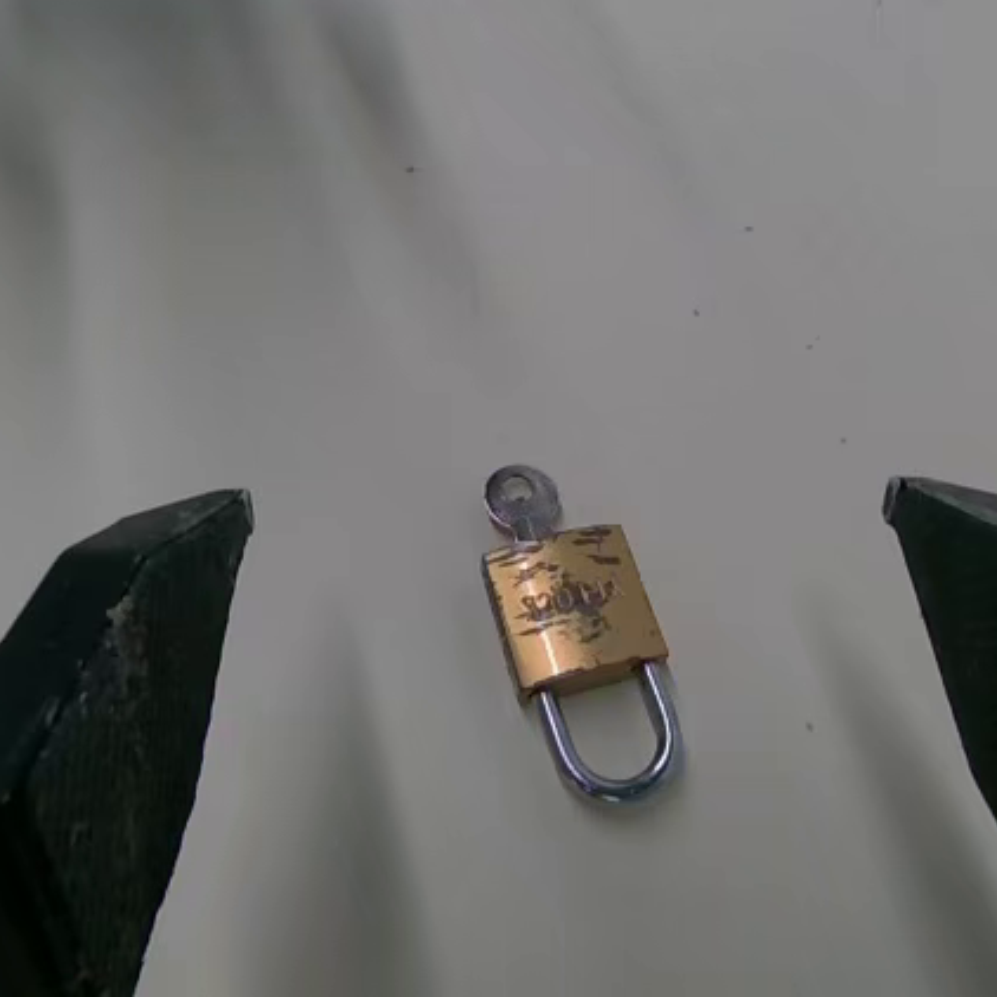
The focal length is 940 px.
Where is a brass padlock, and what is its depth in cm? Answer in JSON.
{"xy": [570, 601], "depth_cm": 15.3}
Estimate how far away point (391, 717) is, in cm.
14.9
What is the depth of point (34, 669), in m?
0.06
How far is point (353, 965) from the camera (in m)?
0.13
